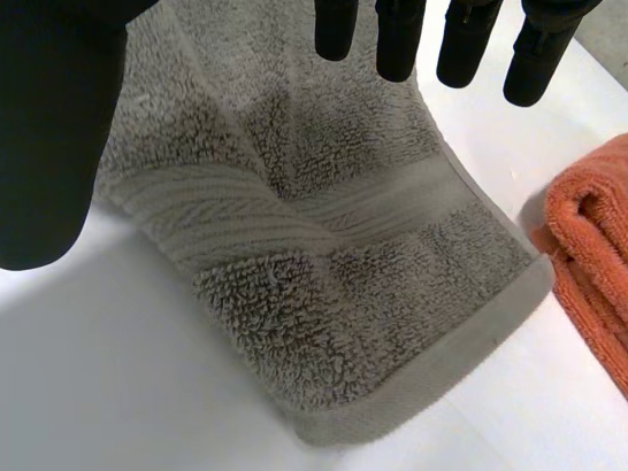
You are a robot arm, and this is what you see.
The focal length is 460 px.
<question>Tell me the distance from the camera to the point at <358, 434>.
1) 7.7 cm 2) 16.1 cm 3) 3.7 cm</question>
<answer>2) 16.1 cm</answer>
<question>Tell me the distance from the camera to the point at <247, 414>.
1) 23.1 cm 2) 10.2 cm 3) 15.3 cm 4) 6.8 cm</question>
<answer>3) 15.3 cm</answer>
<question>Tell me the distance from the camera to the point at <415, 372>.
1) 18.3 cm 2) 36.1 cm</question>
<answer>1) 18.3 cm</answer>
<question>Tell me the distance from the camera to the orange towel at <623, 272>.
1) 23.7 cm 2) 13.0 cm 3) 43.0 cm</question>
<answer>1) 23.7 cm</answer>
<question>Tell me the distance from the camera to the point at <444, 122>.
1) 30.1 cm 2) 14.5 cm 3) 62.5 cm</question>
<answer>1) 30.1 cm</answer>
<question>Tell me the distance from the camera to the point at <83, 376>.
1) 7.0 cm 2) 13.7 cm</question>
<answer>2) 13.7 cm</answer>
